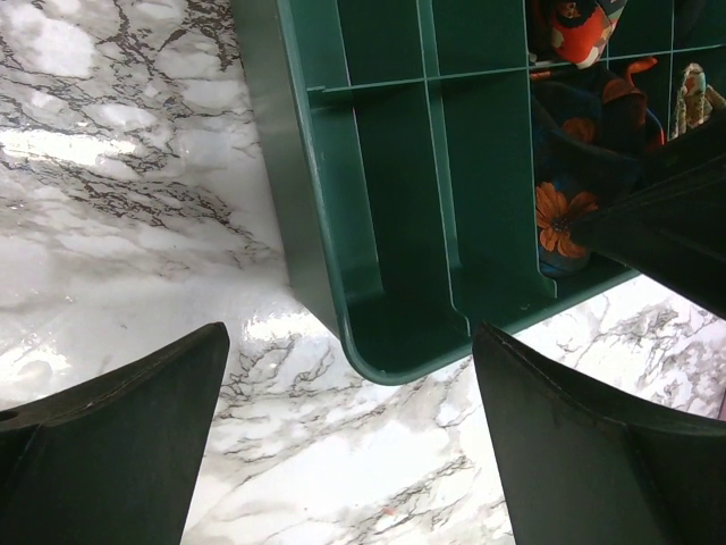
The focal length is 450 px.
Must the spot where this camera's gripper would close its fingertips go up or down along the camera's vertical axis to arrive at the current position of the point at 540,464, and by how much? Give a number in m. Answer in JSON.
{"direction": "down", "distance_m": 0.021}

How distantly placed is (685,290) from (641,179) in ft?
0.232

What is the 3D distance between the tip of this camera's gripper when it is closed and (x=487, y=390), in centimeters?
4.8

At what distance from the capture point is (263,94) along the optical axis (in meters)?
0.181

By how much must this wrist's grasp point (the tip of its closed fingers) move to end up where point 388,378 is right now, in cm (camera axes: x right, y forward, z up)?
(1.5, 3.0, -2.2)

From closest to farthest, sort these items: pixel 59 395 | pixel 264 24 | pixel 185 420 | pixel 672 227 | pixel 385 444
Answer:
pixel 59 395, pixel 185 420, pixel 264 24, pixel 672 227, pixel 385 444

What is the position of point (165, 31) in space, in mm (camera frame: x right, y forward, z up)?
(-88, 192, 108)

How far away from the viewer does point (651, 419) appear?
0.229 feet

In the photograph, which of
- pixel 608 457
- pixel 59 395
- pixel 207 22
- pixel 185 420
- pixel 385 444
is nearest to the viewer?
pixel 608 457

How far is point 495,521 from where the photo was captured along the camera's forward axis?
1.218ft

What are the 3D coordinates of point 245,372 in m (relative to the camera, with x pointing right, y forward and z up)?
(-0.065, 0.240, -0.051)

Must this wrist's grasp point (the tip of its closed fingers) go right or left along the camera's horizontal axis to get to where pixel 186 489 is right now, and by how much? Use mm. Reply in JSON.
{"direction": "left", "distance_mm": 41}

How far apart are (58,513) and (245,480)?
0.656 ft

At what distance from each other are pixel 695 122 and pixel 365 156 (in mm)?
212

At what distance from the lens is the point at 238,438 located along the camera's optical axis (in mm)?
246

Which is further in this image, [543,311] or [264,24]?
[543,311]

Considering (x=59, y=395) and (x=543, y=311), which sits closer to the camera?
(x=59, y=395)

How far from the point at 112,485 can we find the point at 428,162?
0.518 ft

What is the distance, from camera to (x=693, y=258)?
0.581 feet

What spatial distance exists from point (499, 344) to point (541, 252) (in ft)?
0.441

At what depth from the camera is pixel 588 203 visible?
22.3 cm

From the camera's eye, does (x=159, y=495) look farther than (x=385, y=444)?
No

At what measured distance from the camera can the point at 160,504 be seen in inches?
4.03

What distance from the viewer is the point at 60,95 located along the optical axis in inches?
7.05

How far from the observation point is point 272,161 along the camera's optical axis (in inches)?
7.87

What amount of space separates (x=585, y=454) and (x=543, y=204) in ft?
0.579

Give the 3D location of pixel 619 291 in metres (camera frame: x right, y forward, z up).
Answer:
(0.226, 0.392, -0.012)
